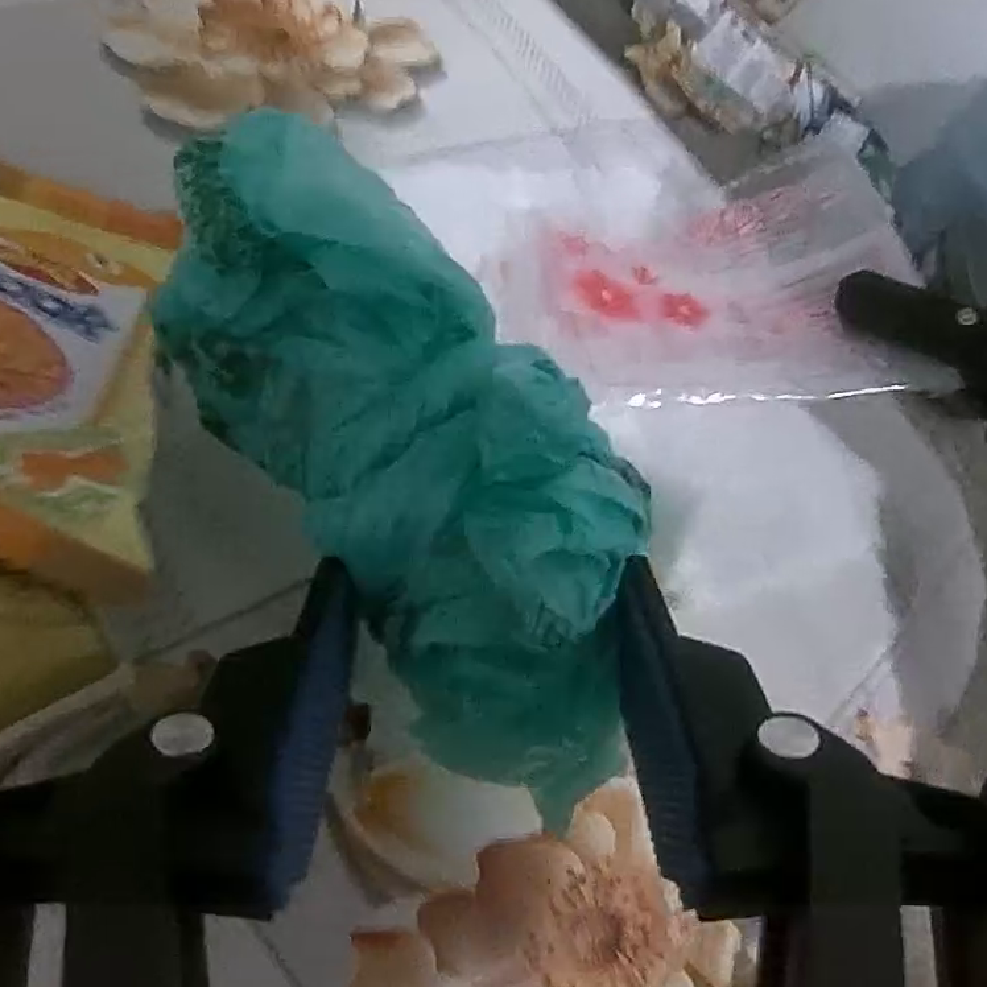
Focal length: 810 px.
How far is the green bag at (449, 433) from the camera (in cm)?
11.8
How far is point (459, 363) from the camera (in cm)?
11.3
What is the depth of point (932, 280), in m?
1.080
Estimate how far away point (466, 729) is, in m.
0.110
